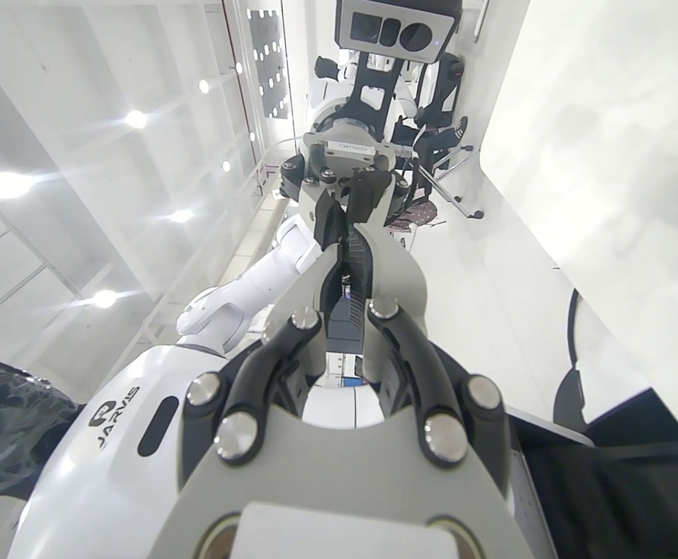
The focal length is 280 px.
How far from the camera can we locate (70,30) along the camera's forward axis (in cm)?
331.3

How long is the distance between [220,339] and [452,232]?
2.356 metres

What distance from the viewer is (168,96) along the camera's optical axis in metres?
4.556

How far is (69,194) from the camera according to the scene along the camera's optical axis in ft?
12.478

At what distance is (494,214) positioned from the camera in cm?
176.7

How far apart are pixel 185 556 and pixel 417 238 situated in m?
3.835

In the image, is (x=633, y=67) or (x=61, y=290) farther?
(x=61, y=290)

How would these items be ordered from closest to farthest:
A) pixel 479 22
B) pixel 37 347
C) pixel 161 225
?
pixel 479 22
pixel 37 347
pixel 161 225

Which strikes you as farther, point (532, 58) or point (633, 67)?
point (532, 58)

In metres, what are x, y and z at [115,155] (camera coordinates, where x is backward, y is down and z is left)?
(-4.118, -1.934, 3.451)

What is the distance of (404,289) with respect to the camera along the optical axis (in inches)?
3.81

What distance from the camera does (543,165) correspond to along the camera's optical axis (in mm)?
382

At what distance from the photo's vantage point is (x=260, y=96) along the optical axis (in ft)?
20.652

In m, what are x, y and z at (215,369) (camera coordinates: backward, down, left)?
(-0.487, 0.142, 0.203)

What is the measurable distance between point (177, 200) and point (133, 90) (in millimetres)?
1850

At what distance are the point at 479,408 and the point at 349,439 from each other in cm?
3.2

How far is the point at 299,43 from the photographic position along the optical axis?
540.5 cm

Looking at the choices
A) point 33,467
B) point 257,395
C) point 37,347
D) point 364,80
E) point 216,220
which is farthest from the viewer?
point 216,220

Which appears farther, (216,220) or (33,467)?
(216,220)

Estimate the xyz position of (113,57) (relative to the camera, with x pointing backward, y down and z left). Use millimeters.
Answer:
(-3697, -3255, 3302)

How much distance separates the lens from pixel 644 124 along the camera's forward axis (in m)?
0.243

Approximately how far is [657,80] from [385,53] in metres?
0.286

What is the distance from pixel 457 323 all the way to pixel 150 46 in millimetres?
6095
